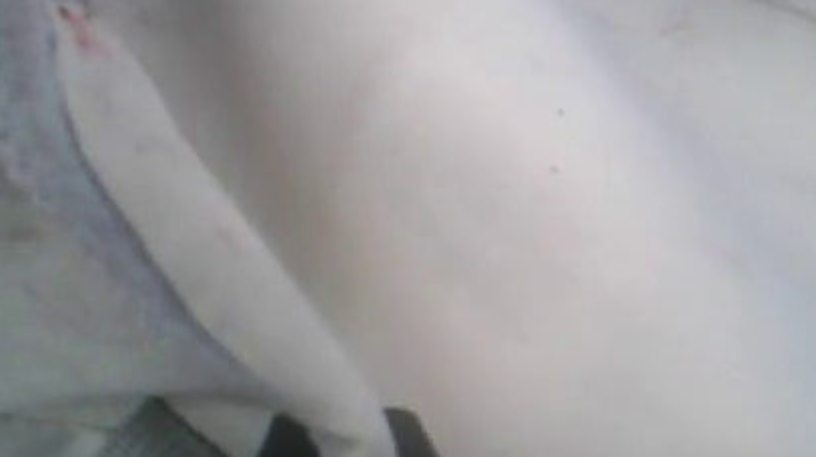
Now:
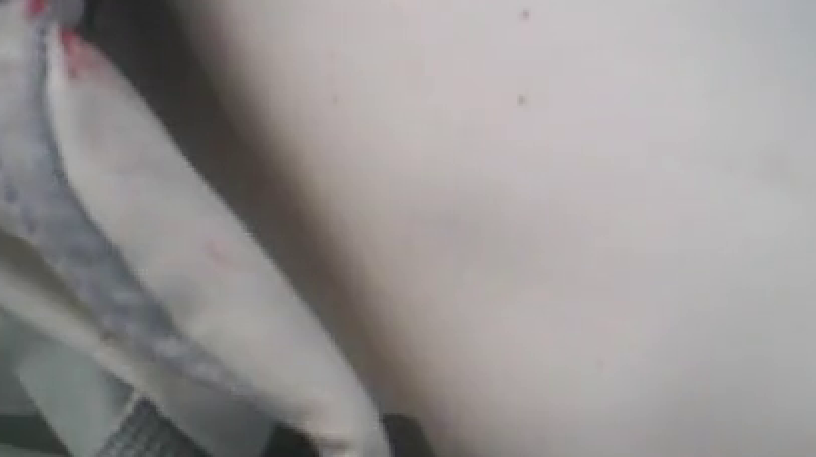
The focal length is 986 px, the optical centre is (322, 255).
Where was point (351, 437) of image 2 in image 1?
moved
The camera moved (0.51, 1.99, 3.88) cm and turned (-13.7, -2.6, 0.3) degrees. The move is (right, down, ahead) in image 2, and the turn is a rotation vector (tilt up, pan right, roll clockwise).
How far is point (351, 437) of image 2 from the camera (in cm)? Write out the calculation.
Match in image 1: it moved, so can't triangulate
Depth ≈ 10.8 cm
